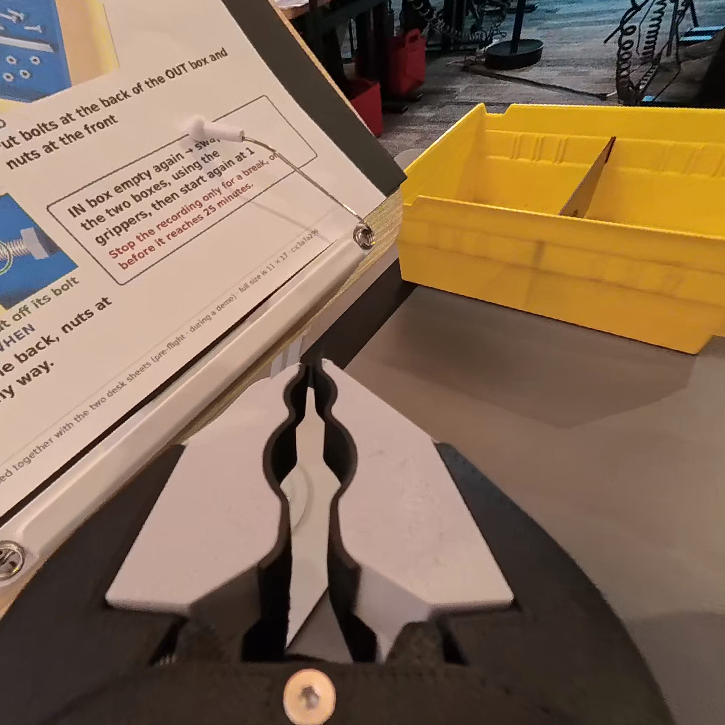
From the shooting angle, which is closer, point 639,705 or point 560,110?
point 639,705

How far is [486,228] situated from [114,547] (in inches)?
14.97

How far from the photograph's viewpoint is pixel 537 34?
12.522 ft

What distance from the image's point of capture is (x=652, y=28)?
2481mm

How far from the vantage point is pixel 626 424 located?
1.092ft

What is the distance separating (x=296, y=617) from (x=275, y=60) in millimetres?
318

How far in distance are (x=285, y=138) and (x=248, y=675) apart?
23.5cm

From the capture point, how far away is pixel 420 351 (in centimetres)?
40.6

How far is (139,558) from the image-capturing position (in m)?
0.062

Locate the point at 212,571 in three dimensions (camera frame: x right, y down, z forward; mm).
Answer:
(-25, 34, 62)

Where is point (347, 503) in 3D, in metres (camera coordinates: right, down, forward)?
(-0.003, 0.027, 0.078)

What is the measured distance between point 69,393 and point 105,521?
9.4 cm

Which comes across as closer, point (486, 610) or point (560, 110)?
point (486, 610)

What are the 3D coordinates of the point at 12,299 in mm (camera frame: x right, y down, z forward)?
(-127, -22, 139)

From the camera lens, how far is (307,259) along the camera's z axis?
20.4 cm

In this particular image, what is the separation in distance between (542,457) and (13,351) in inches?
12.62

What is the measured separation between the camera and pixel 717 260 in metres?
0.318

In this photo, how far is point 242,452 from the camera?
0.290 ft

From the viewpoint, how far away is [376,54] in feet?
9.897

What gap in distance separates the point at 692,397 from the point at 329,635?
0.317 meters
